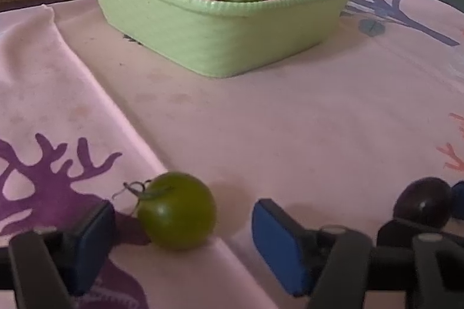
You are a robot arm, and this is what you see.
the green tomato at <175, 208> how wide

About 25 millimeters across.

